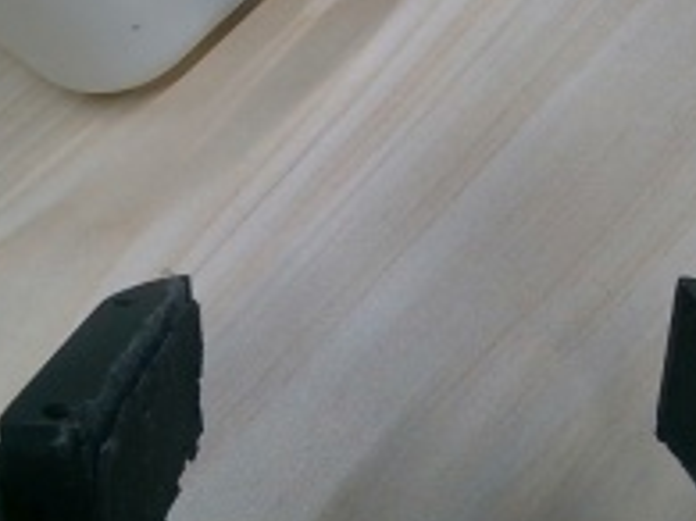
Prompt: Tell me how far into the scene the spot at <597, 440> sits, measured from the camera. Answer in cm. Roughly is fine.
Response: 13 cm

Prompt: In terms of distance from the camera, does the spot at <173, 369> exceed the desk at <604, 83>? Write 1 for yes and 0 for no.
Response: 0

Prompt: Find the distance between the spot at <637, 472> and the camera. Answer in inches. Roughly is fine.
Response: 5 in

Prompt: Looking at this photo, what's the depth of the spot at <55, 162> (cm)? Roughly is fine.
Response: 18 cm

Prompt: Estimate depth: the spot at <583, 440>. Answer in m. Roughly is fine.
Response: 0.13 m

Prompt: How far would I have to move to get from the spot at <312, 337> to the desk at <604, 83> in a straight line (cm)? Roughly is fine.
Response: 8 cm

